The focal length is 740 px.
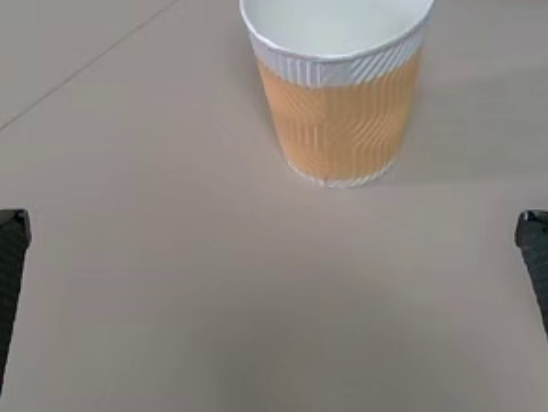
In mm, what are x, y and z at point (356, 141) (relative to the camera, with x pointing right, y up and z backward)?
(31, 25, -293)

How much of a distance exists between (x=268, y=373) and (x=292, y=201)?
8.0 centimetres

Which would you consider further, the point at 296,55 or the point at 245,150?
the point at 245,150

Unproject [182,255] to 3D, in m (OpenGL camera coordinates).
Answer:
(-0.038, -0.020, -0.302)

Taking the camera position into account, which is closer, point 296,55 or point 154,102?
point 296,55

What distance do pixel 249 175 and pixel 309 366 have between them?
9.6 centimetres

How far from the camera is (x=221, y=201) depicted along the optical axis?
0.32 metres

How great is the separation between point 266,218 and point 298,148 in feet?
0.11

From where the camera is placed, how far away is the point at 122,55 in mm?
391

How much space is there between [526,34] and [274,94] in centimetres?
15.7

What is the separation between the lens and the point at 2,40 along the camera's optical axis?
410mm

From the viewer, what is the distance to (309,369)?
26.6 centimetres

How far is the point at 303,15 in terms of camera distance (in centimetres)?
30.3

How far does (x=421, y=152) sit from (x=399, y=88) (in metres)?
0.06

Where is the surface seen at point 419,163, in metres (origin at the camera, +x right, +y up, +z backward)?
(0.062, 0.018, -0.325)

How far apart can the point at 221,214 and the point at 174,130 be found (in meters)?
0.06

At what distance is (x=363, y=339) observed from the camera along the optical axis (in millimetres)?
273

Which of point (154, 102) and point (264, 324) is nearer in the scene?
point (264, 324)

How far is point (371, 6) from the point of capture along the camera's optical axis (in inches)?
11.92

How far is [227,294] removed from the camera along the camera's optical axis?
0.947 feet

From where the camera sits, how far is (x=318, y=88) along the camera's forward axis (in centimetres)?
26.7
